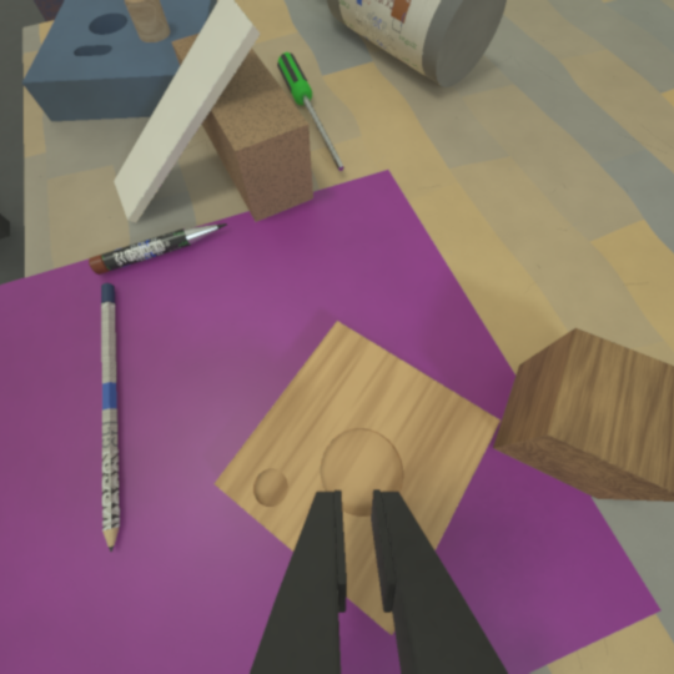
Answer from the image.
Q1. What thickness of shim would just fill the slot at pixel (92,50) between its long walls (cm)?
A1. 1.4

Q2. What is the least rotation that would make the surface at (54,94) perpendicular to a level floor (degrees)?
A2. 0

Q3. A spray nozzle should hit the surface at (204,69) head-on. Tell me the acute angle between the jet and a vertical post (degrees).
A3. 37

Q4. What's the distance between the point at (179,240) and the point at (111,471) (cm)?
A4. 13.9

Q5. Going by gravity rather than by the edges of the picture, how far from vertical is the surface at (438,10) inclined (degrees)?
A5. 34

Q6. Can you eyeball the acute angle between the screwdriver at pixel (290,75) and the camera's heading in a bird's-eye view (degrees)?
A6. 22

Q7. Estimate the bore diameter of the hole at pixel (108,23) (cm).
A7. 3.3

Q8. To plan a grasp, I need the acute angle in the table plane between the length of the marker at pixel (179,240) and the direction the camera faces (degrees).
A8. 66

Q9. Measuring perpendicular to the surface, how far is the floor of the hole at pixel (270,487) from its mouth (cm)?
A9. 0.5

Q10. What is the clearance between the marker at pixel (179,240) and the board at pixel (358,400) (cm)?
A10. 10.4

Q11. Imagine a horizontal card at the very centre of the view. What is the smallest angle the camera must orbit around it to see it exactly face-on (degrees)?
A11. 24

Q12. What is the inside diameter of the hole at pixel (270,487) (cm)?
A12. 1.6

